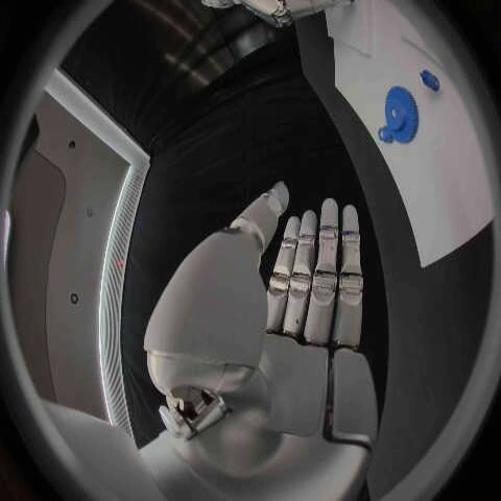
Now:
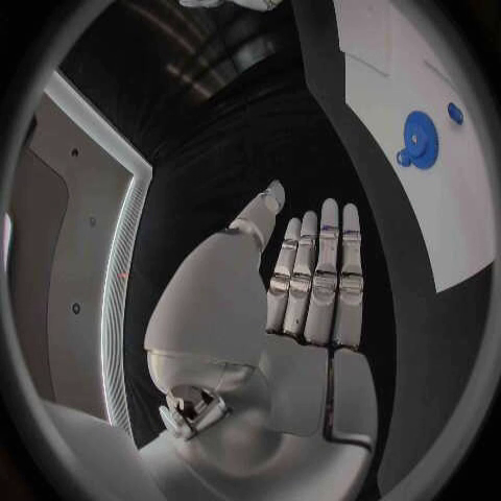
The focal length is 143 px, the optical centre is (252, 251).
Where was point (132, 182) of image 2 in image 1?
[129, 171]
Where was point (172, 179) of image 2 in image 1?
[170, 167]
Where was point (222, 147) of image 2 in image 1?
[220, 135]
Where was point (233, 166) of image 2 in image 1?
[230, 153]
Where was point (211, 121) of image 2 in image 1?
[208, 109]
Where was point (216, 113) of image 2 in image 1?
[214, 101]
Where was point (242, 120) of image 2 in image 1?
[240, 108]
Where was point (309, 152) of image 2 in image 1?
[305, 140]
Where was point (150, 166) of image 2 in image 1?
[148, 155]
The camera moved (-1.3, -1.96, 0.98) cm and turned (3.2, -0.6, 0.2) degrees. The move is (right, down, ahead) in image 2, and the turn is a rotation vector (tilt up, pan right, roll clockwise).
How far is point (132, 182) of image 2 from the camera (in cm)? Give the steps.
In image 1: (129, 171)
Lens distortion: too large to triangulate
Depth: about 143.3 cm
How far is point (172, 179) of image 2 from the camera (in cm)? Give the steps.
In image 1: (170, 167)
Lens distortion: too large to triangulate
Depth: about 122.9 cm
